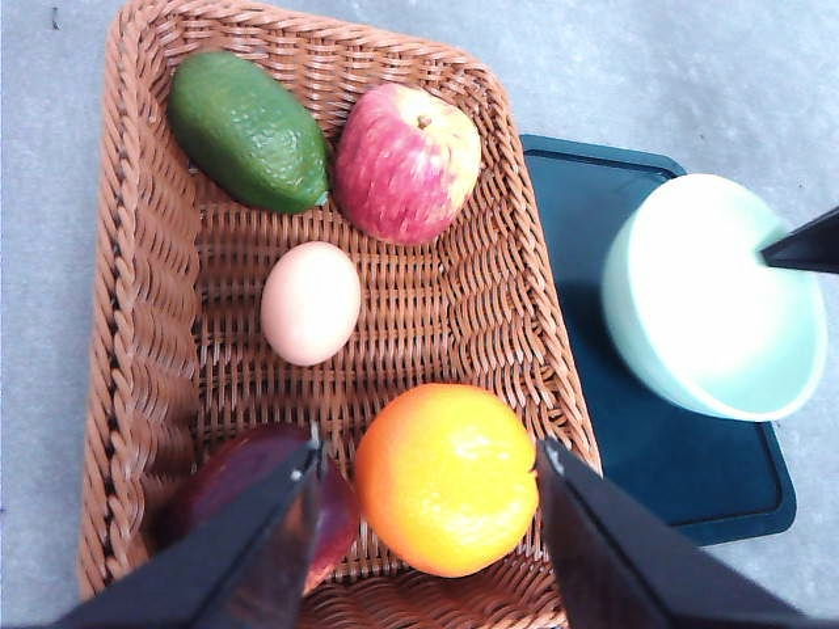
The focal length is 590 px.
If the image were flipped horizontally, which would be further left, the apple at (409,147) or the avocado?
the apple
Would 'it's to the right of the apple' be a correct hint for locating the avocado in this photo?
no
